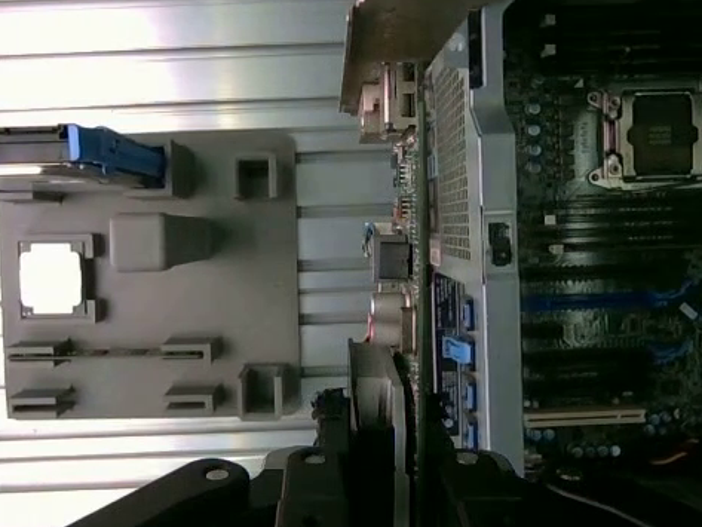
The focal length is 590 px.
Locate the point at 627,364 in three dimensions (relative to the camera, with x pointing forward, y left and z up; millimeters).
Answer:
(422, -199, -73)

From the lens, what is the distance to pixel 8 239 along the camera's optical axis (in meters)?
0.42

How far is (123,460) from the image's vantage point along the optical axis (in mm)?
444

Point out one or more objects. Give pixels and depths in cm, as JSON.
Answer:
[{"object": "ribbed table", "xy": [155, 33], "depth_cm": 42.1}]

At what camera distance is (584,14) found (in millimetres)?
400

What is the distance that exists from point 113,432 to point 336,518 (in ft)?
1.34

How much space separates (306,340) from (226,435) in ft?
0.31

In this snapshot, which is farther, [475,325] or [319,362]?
[319,362]

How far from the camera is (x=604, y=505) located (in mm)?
93

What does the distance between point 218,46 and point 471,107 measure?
0.23 meters

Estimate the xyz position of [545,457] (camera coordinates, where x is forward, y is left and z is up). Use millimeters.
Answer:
(424, -140, -140)

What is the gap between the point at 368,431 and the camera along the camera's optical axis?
0.13 m

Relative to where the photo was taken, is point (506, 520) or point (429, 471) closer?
point (506, 520)

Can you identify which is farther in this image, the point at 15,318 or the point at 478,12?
the point at 15,318

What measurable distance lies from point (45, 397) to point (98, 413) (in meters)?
0.04

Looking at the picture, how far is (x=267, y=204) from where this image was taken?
42.6 cm

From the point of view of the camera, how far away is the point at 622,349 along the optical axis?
1.381 feet

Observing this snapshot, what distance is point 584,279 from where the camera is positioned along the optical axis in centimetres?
41.5
